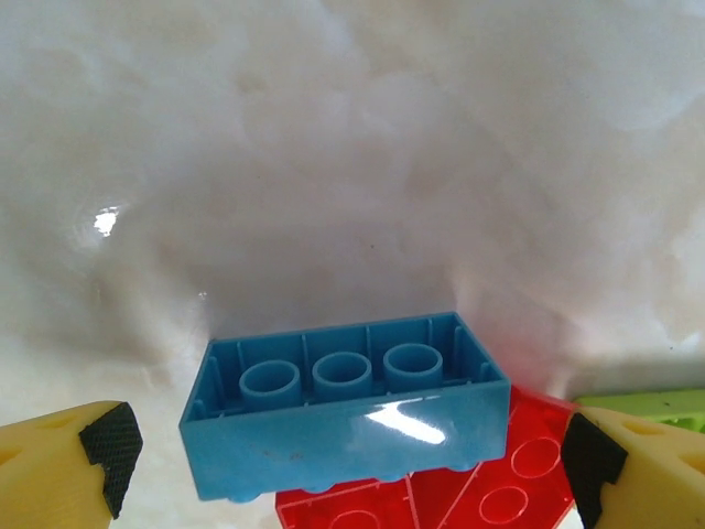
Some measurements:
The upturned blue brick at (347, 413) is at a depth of 83 millimetres.
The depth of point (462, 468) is 93 millimetres.
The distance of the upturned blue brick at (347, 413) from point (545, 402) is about 52 millimetres.
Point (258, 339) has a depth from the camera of 107 millimetres.
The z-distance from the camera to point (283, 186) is 96 millimetres.
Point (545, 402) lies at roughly 103 millimetres from the camera.
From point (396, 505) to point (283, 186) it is 80 millimetres.
